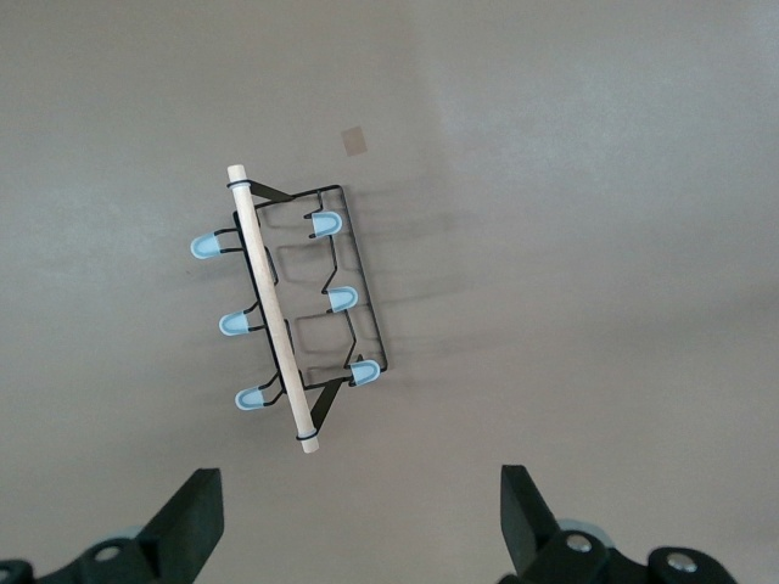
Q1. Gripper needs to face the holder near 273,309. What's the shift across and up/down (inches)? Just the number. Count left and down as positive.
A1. (+3.4, -1.3)

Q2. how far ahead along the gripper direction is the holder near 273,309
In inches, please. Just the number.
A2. 8.7

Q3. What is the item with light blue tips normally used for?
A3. Holding or drying cups

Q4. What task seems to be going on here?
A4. The gripper appears to be approaching the rack to pick it up.

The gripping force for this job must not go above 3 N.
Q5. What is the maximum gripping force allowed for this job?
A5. 3 N

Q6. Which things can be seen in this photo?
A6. Black wire rack with a pale wooden bar, small tan square, black gripper fingers, plain grey surface

